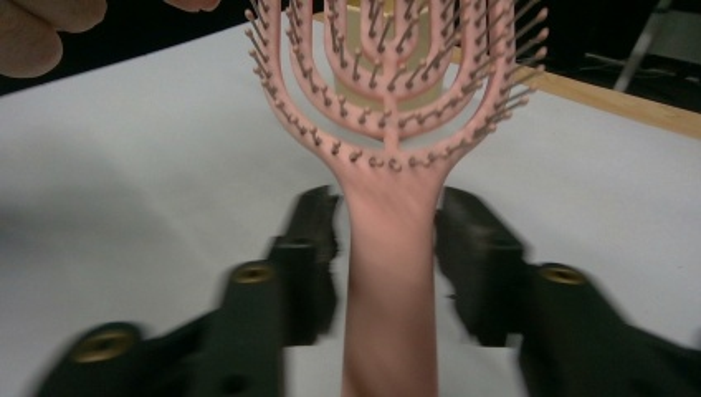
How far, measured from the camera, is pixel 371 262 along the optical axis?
0.290 feet

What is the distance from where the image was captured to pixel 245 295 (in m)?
0.065

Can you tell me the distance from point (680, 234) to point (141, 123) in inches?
18.34

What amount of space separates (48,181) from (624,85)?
1777mm

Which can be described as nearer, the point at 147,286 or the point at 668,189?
the point at 147,286

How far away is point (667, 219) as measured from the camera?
24.7 centimetres

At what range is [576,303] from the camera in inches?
2.42

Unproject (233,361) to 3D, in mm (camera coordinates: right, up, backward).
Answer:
(-16, -23, -50)

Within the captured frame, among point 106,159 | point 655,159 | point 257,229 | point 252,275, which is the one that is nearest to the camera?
point 252,275

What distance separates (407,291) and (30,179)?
1.208ft

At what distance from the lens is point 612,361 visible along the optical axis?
0.049m

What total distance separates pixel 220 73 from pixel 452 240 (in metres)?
0.444

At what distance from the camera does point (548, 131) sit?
1.084 ft

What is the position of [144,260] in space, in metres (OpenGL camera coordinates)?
(-0.138, -0.042, -0.240)

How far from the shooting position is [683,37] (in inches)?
49.22

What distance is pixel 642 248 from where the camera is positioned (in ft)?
0.753

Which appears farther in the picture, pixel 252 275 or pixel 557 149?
pixel 557 149
